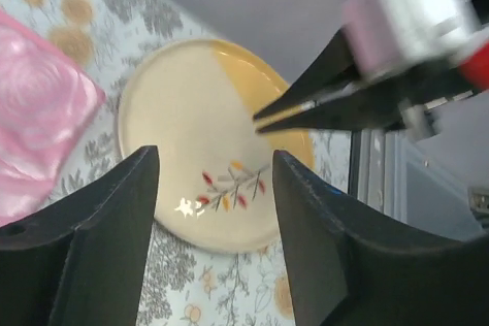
How far apart sideways are the gripper tips and the round cream floral ceramic plate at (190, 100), and in what direction? -> Left by 2.7 centimeters.
How far must the jaws travel forward to reach the level of the round cream floral ceramic plate? -> 17.9 centimeters.
